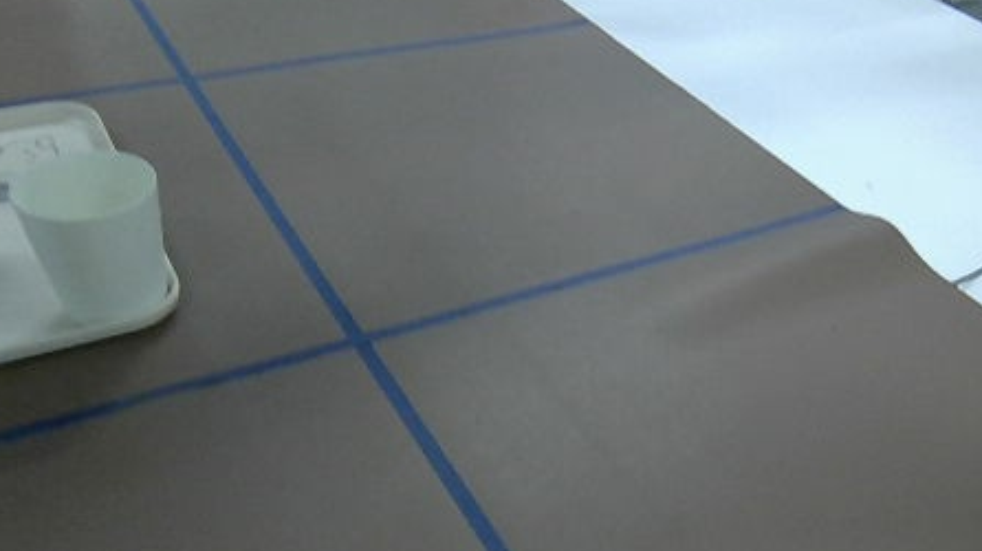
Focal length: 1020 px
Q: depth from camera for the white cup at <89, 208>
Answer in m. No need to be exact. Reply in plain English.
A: The white cup at <89, 208> appears at a camera distance of 0.60 m.
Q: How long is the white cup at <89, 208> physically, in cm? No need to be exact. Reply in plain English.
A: In real life, the white cup at <89, 208> is about 10 cm long.
